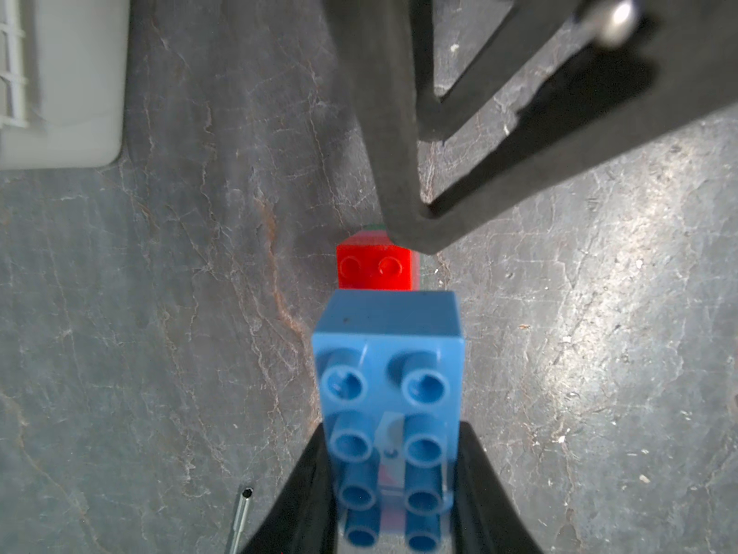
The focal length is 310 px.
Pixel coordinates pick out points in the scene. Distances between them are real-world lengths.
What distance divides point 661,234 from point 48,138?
311 mm

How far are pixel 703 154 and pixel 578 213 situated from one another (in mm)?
58

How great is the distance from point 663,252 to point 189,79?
275 millimetres

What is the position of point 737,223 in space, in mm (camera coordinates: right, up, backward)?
(181, 24, -137)

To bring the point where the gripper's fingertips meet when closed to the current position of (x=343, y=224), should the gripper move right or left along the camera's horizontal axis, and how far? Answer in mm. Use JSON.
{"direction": "left", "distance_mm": 21}

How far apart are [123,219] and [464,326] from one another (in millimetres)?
235

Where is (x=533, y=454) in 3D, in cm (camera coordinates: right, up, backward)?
(10.7, -10.7, -19.4)

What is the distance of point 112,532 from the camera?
0.317m

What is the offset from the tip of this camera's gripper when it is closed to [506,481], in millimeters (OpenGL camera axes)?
(86, -80, -108)

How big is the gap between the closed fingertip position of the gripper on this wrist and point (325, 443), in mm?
30

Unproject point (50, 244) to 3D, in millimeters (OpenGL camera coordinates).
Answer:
(-229, 22, -241)

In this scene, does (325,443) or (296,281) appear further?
(296,281)

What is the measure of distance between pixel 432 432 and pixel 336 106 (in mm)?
160

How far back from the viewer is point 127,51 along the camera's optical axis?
0.186 m

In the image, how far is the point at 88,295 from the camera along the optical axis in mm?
246

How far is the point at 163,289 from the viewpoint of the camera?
0.748ft

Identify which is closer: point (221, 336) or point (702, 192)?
point (702, 192)

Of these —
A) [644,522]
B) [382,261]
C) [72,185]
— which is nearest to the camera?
[382,261]

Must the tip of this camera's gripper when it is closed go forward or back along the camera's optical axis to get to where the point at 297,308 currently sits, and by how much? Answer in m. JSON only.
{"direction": "forward", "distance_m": 0.111}

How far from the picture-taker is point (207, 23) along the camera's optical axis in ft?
0.571

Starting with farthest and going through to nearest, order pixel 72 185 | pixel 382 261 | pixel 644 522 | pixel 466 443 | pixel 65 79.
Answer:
pixel 72 185, pixel 644 522, pixel 65 79, pixel 382 261, pixel 466 443

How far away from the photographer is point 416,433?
6.4 centimetres

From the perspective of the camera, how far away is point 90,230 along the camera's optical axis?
0.229 meters

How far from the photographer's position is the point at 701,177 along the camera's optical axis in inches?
5.36

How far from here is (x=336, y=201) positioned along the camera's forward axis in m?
0.182

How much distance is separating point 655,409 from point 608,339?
51mm

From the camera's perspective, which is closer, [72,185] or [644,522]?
[644,522]
